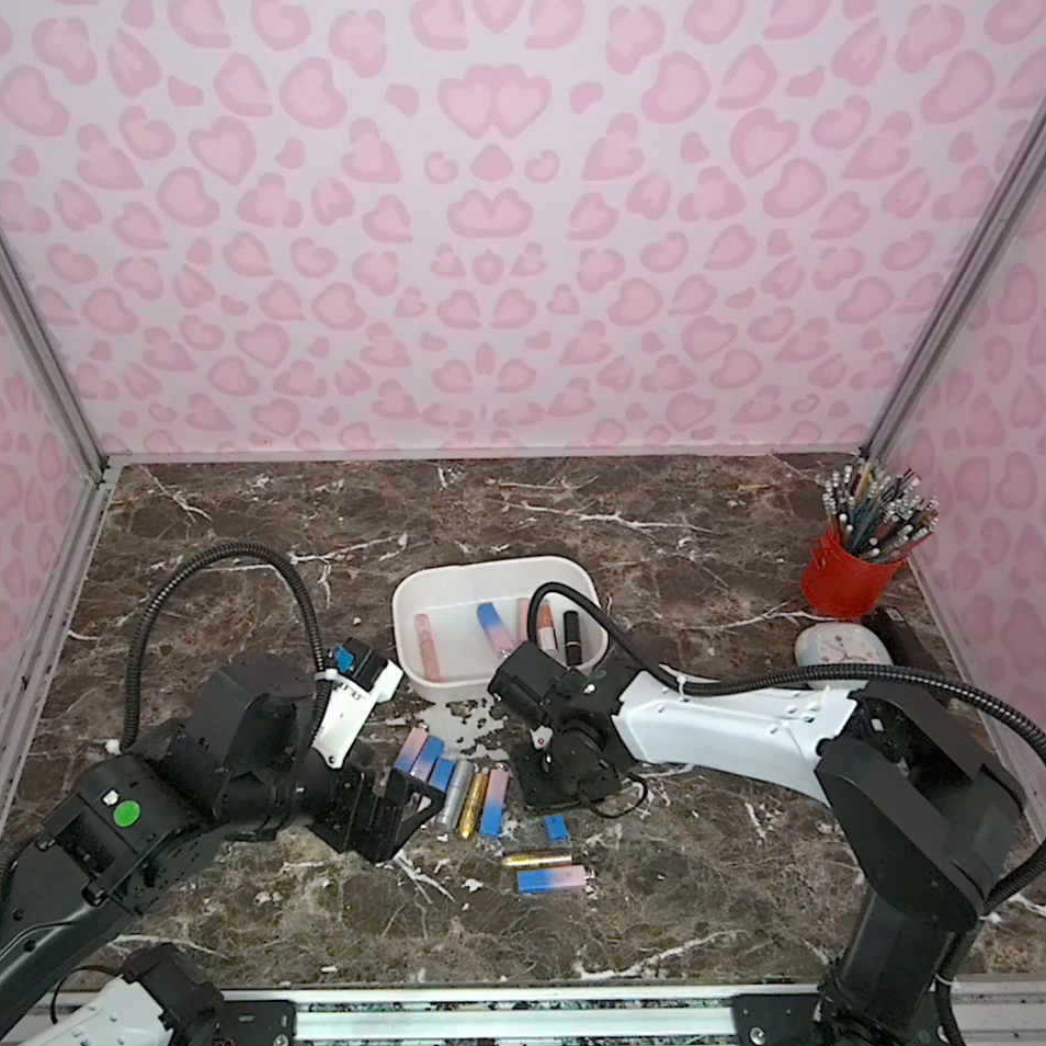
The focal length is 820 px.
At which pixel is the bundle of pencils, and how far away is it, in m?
(887, 512), 0.922 m
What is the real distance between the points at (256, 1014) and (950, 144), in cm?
116.9
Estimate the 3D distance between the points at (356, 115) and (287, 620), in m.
0.60
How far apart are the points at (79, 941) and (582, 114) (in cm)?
89.4
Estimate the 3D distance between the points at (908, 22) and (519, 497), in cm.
69.4
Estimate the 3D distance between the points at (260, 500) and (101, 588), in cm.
24.6
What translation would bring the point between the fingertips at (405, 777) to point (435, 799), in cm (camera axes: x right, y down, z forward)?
2.7, 0.4, -4.4
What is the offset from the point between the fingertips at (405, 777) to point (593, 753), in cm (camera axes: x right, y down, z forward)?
15.4, -3.3, -4.3
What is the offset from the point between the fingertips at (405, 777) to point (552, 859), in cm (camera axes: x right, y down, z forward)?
14.5, 12.8, 14.4
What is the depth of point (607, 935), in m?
0.81
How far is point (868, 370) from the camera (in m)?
1.17
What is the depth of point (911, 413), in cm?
119.2
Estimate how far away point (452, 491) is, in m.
1.20
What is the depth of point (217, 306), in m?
1.08
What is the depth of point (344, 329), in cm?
111.6
